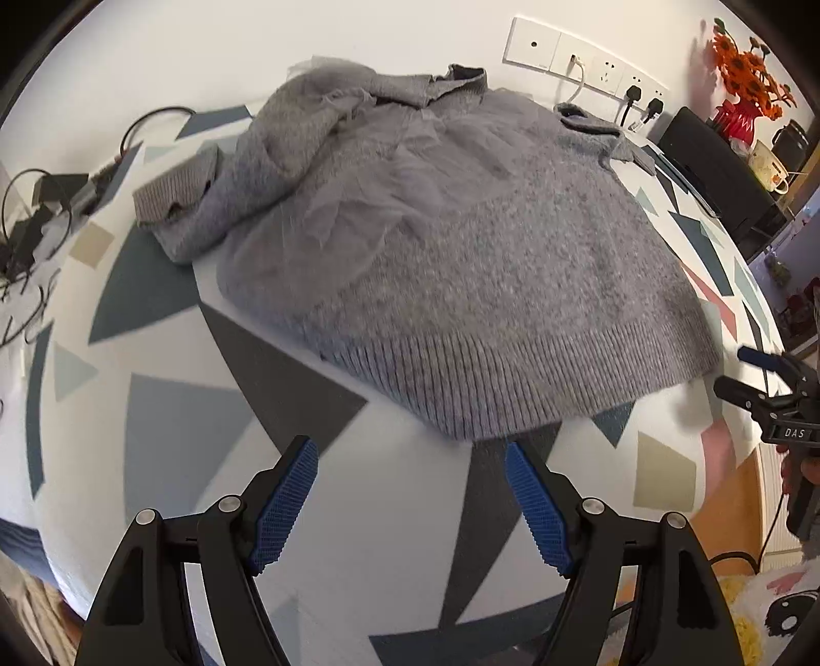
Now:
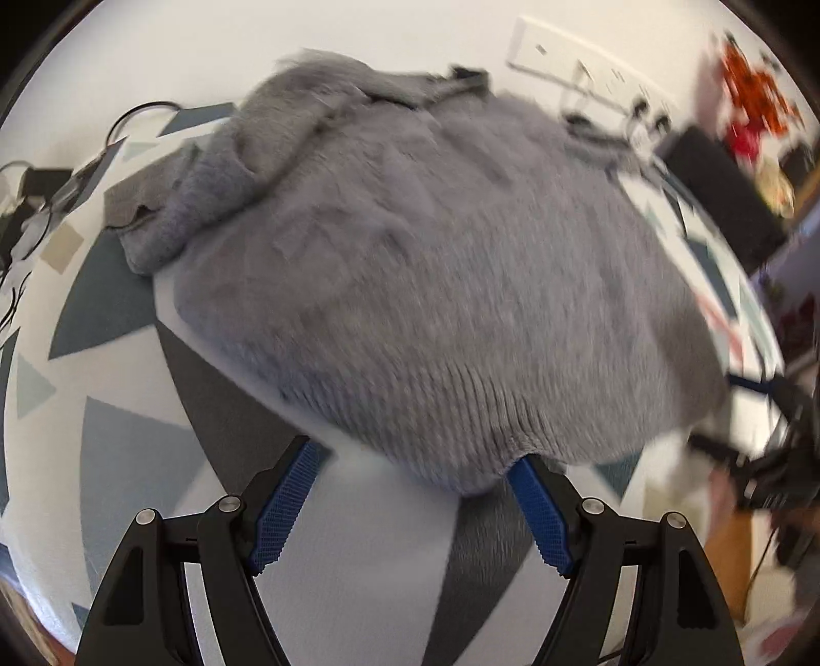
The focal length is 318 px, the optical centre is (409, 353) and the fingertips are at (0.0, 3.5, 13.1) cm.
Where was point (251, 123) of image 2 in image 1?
[275, 127]
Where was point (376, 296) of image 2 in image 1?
[400, 273]
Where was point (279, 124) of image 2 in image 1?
[299, 127]
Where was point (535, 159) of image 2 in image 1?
[531, 153]
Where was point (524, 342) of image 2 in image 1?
[523, 311]
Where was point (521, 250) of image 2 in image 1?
[519, 233]
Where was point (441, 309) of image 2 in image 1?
[452, 283]
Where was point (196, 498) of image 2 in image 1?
[242, 454]
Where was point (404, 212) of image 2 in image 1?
[415, 203]
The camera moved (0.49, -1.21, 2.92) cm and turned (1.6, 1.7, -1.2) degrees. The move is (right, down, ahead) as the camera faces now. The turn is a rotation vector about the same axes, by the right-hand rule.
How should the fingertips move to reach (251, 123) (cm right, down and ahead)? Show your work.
In image 1: (275, 127)
Lens distortion: too large to triangulate
Depth by eye ~ 15.4 cm
Right of the camera ~ -10.8 cm
Down from the camera ~ -15.8 cm
Offset = (right, down, depth) - fingertips = (-10.8, -15.8, 15.4) - (0.0, 3.5, 13.1) = (-10.8, -19.3, 2.3) cm
Is that point where the fingertips would close? no
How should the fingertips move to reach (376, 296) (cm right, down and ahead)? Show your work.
In image 1: (400, 273)
Lens distortion: small
Corrected for the turn = (400, 273) rotated by (-1.6, -1.7, 1.2) degrees = (392, 282)
Disparity in x = 392 - 376 = 16 px
Pixels from centre = 392 - 409 = -17 px
Depth = (focal length * move right - pixels from centre * move ahead) / disparity = (318 * 0.49 - (-17) * 2.92) / 16 = (155.82 - (-49.64)) / 16 = 205.46 / 16 = 12.8 cm
Right of the camera = (x - centre x) * depth / focal length = (376 - 409) * 12.8 / 318 = -1.3 cm
Down from the camera = (y - centre y) * depth / focal length = (296 - 353) * 12.8 / 318 = -2.3 cm
Offset = (right, down, depth) - fingertips = (-1.3, -2.3, 12.8) - (0.0, 3.5, 13.1) = (-1.3, -5.8, -0.3) cm
Is that point where the fingertips would close? no
